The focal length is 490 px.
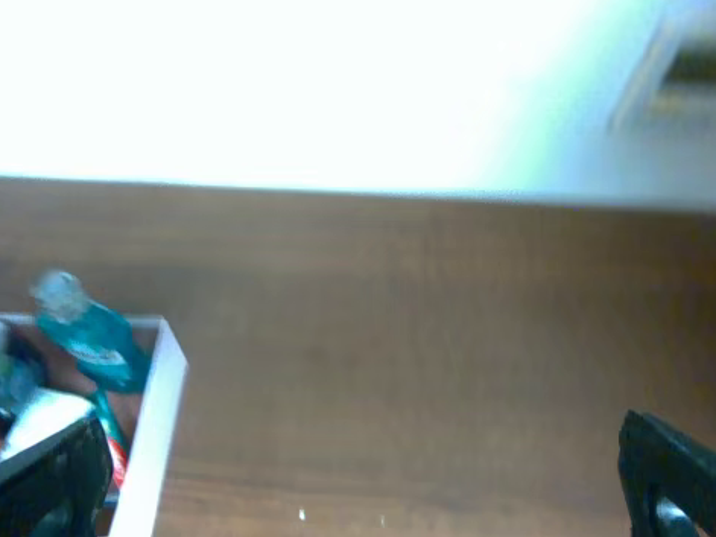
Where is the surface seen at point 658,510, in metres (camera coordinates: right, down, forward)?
(0.049, 0.040, 0.082)

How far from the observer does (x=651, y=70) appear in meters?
0.549

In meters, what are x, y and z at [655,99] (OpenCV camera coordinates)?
(0.348, -0.198, 0.579)

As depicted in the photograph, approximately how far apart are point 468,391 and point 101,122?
1.851ft

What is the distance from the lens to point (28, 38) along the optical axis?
21.15 inches

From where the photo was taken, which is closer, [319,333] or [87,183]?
[319,333]

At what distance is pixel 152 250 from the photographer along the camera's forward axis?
631mm

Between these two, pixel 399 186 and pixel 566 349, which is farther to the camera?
pixel 399 186

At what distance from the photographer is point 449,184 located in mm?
703

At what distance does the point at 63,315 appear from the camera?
0.394 m

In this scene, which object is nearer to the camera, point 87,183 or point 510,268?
point 510,268

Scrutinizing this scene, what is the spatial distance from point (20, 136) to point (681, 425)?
875 mm

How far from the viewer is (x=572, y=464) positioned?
49.3 cm

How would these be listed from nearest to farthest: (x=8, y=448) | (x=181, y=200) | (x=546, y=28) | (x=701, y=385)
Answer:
(x=8, y=448) < (x=546, y=28) < (x=701, y=385) < (x=181, y=200)

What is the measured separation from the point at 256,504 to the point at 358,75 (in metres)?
0.466

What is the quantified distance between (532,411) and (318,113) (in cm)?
42.5

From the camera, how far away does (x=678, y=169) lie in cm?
66.9

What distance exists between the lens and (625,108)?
0.591 meters

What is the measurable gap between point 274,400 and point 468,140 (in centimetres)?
40.1

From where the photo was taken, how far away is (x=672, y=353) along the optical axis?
1.885ft

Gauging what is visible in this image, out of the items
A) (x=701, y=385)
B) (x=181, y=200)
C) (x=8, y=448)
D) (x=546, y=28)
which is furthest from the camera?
(x=181, y=200)

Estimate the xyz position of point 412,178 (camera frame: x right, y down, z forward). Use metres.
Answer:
(0.076, -0.126, 0.696)

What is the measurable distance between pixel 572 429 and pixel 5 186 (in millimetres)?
799
